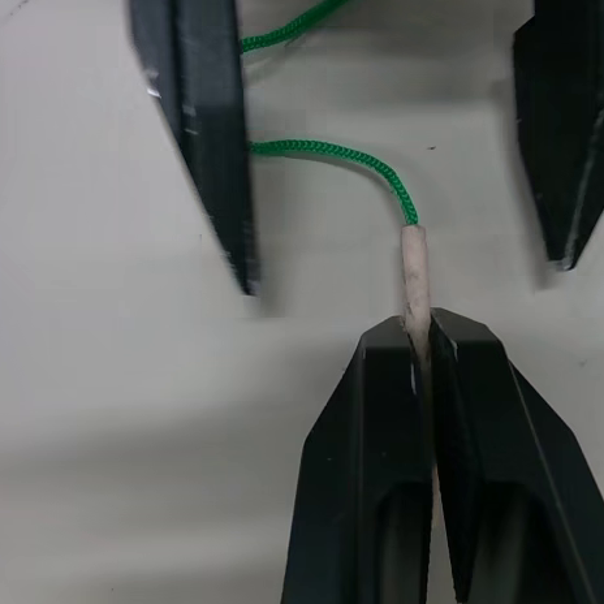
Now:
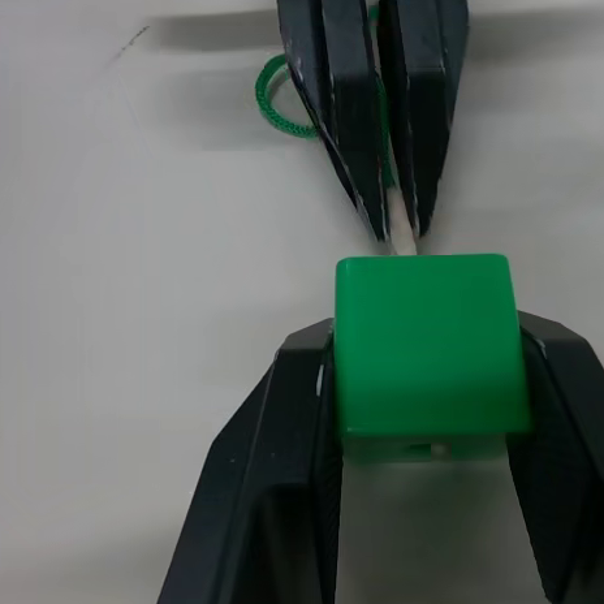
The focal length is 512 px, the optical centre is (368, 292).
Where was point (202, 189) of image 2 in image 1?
[136, 176]
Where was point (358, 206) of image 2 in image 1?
moved
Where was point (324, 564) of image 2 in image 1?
on the gripper
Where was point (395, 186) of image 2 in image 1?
moved
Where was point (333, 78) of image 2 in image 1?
moved
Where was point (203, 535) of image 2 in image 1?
on the gripper
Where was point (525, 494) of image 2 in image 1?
on the gripper
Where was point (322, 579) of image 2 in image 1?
on the gripper
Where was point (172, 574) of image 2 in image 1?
on the gripper
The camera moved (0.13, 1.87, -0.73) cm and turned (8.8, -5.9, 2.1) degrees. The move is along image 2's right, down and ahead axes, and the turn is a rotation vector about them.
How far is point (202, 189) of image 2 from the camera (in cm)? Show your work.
Match in image 1: (136, 176)
Lens distortion: small
With the camera's turn undone = (136, 176) rotated by (-8.8, 5.9, -2.1) degrees = (199, 267)
Shift in y = 267 - 189 = 78 px
Pixels from centre = 267 - 292 = -25 px
Depth = (focal length · move down - pixels from centre · move ahead) / shift = (512 · 1.87 - (-25) · (-0.73)) / 78 = (957.44 - 18.25) / 78 = 939.19 / 78 = 12.0 cm
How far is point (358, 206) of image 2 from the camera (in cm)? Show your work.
Match in image 1: it moved, so can't triangulate
Depth by eye ≈ 10.6 cm
